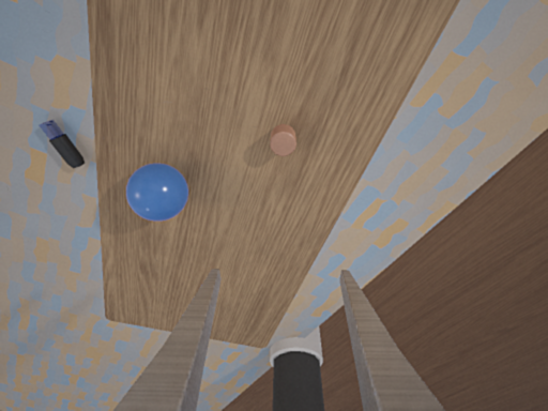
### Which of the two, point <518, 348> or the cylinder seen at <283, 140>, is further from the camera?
point <518, 348>

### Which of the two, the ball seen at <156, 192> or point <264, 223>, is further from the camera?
point <264, 223>

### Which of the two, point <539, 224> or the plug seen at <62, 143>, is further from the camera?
point <539, 224>

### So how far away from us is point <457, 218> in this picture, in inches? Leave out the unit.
45.8

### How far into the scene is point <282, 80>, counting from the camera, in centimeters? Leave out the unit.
25.2

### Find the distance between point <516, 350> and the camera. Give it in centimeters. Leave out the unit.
172.0

